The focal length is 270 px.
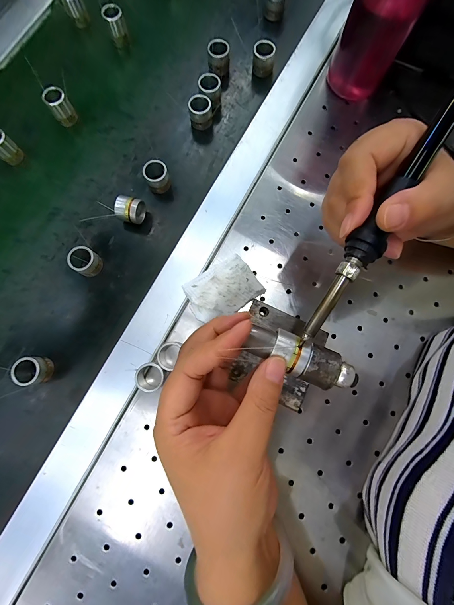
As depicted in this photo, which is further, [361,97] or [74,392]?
[361,97]

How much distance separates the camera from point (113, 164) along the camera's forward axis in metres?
0.309

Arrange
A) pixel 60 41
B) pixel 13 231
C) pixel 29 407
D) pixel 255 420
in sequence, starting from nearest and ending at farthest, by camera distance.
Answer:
pixel 255 420 → pixel 29 407 → pixel 13 231 → pixel 60 41

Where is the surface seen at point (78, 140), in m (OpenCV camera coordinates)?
(-0.174, -0.189, 0.319)

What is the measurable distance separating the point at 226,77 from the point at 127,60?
5.29 inches

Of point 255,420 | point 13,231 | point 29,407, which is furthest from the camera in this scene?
point 13,231

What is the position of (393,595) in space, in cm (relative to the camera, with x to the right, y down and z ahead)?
(8.6, 15.1, 14.0)

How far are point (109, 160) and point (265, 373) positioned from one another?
29.6cm

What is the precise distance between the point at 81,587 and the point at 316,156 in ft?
1.539

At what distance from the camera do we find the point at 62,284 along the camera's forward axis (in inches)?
11.18

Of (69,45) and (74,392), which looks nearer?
(74,392)

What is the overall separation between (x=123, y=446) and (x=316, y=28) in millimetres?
530

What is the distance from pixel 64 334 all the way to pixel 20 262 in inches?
3.68

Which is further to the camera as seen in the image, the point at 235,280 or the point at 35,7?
the point at 35,7

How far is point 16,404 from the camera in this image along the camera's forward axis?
0.263 m

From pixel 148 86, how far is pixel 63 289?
0.266 meters

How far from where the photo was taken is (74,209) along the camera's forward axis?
0.298 m

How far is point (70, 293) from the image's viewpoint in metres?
0.283

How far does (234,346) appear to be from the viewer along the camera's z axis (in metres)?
0.160

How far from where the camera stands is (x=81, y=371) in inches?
10.54

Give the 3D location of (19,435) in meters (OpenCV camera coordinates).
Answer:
(-0.197, 0.126, 0.258)

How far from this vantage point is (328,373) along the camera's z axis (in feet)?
0.542

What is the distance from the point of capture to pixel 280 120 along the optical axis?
0.309 m
